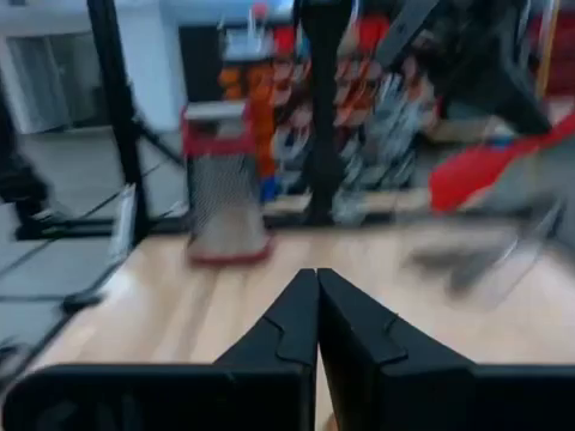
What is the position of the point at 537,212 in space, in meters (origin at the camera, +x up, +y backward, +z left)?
(0.005, -0.730, -0.465)

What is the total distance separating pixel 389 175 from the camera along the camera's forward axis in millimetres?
2585

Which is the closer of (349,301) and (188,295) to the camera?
(349,301)

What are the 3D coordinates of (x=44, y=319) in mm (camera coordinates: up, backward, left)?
(-564, -2050, 1321)

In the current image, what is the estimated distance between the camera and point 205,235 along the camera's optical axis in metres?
0.655

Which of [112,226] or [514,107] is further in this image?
[112,226]

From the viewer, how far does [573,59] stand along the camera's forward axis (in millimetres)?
4003

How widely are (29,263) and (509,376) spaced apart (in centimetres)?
327.5

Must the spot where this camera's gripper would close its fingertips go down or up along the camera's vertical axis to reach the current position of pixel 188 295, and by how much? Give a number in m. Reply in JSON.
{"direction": "down", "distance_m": 0.099}

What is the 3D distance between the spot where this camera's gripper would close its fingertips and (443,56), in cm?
24.4

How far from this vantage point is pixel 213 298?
0.557 metres

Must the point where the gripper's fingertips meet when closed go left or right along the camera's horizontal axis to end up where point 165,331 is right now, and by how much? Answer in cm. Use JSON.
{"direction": "left", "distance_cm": 16.4}

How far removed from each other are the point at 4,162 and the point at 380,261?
0.720m

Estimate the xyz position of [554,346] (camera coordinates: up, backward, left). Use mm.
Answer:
(-145, -430, -293)

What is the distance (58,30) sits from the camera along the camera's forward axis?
484.7cm

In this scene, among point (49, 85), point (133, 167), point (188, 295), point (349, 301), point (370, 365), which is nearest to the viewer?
point (370, 365)

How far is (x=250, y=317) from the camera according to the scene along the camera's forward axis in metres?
0.509

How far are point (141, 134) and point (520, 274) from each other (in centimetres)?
67.5

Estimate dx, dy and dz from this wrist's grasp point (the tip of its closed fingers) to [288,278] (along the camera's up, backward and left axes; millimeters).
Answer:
(-78, -491, 7)

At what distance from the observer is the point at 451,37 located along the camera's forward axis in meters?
0.278

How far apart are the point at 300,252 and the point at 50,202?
566mm

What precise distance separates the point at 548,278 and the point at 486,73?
0.413 metres

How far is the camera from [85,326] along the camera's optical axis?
509 mm

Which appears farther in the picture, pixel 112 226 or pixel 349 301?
pixel 112 226

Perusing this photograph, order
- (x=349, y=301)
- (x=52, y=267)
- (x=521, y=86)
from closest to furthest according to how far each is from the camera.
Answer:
1. (x=349, y=301)
2. (x=521, y=86)
3. (x=52, y=267)

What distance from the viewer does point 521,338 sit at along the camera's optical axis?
1.461 feet

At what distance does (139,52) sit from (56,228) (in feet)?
16.112
